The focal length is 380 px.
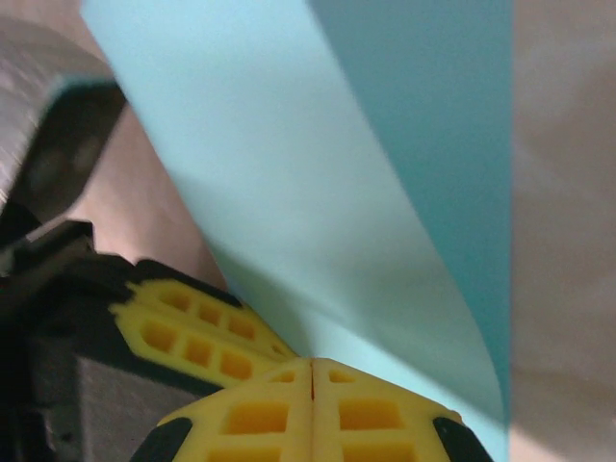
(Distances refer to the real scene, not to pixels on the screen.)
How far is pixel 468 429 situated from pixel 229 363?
71 mm

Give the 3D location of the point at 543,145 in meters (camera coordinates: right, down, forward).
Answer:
(0.045, -0.017, 0.072)

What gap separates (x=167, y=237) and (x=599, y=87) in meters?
0.155

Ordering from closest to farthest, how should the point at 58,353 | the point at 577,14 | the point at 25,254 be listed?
the point at 577,14 → the point at 58,353 → the point at 25,254

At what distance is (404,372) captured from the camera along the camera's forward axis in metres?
0.103

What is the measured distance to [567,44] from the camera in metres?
0.067

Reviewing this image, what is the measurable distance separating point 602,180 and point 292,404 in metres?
0.069

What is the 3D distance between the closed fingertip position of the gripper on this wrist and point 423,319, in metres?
0.032

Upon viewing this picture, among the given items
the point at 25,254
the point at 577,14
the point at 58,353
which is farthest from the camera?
the point at 25,254

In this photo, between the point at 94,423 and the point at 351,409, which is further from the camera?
the point at 94,423

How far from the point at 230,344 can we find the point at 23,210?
0.064 meters

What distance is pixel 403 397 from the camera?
2.77 inches

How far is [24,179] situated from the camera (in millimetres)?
78

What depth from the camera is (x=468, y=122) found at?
80 mm

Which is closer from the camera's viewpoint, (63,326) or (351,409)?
(351,409)

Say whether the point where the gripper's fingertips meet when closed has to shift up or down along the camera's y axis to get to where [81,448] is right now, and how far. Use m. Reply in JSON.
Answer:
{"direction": "down", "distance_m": 0.018}

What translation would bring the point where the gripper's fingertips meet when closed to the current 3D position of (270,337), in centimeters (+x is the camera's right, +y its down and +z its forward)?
(-1.4, 0.0, 3.8)

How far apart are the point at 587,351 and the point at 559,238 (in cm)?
2.3

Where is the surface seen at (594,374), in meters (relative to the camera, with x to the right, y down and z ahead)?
(0.057, 0.028, 0.074)

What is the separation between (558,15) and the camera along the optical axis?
6.7cm

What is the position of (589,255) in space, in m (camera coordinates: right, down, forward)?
(0.053, 0.004, 0.071)

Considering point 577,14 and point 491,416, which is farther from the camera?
point 491,416

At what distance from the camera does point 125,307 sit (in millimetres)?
106

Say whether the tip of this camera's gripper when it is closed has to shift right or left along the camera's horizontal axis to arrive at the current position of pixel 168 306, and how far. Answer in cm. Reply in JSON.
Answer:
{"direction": "left", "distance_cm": 4.3}

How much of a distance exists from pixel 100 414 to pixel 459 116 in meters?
0.108

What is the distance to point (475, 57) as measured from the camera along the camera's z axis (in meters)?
0.077

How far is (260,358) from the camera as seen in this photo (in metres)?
0.116
